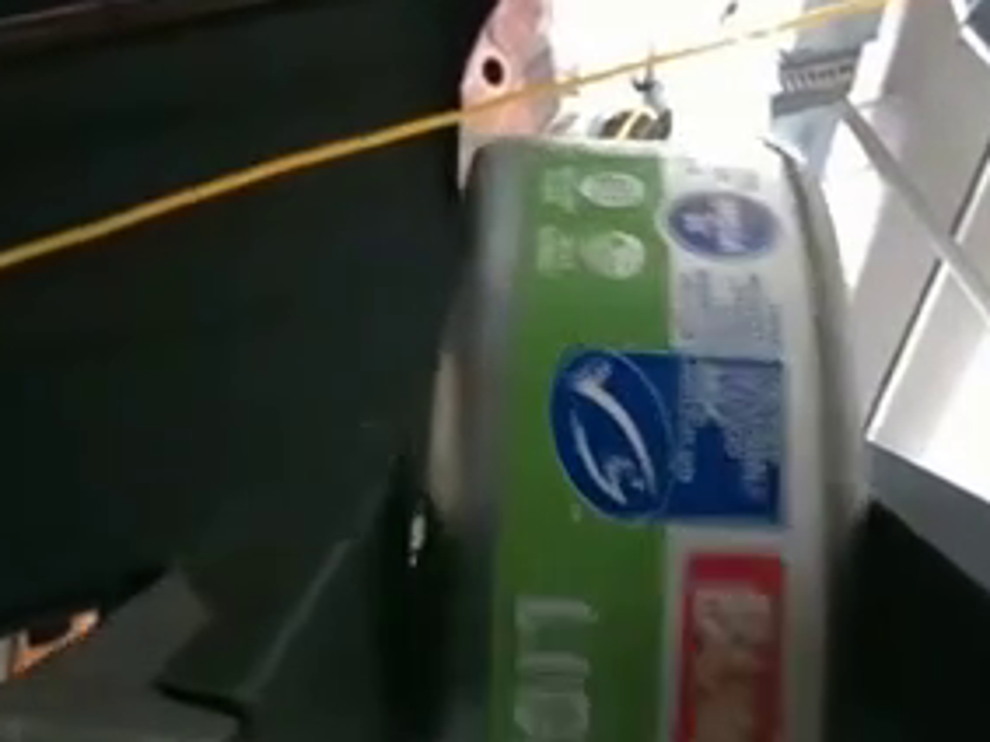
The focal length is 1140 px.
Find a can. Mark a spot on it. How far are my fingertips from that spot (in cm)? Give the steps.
Where the fingertips would meet: at (586, 483), depth ~ 11.0 cm
Can: at (648, 488), depth ~ 8.2 cm
Ahead = object depth - fingertip depth = 8.2 - 11.0 = -2.8 cm
Right of the fingertips ~ 0.2 cm
Down from the fingertips ~ -0.4 cm
Total distance = sqrt(ahead**2 + right**2 + down**2) = sqrt((-2.8)**2 + 0.2**2 + (-0.4)**2) = 2.8 cm
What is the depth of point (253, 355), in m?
1.758
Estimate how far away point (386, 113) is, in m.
1.748
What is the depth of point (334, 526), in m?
0.080
